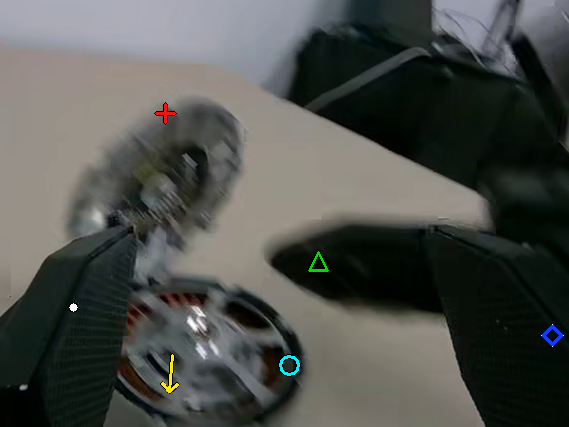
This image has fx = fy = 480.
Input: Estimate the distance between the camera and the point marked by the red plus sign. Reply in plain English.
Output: In camera coordinates, the point marked by the red plus sign has a depth of 16.7 cm.
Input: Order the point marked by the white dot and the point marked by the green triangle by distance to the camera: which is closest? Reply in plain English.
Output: Out of the point marked by the white dot and the point marked by the green triangle, closest to the camera is the point marked by the white dot.
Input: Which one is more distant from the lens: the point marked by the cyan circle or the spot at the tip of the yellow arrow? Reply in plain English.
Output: Depth comparison of the point marked by the cyan circle and the spot at the tip of the yellow arrow: the farther is the point marked by the cyan circle.
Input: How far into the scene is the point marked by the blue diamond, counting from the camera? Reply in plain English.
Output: Relative to the camera, the point marked by the blue diamond sits at a depth of 6.7 cm.
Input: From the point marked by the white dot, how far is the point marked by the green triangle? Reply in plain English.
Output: Between the point marked by the white dot and the point marked by the green triangle, the distance is 11.2 cm.
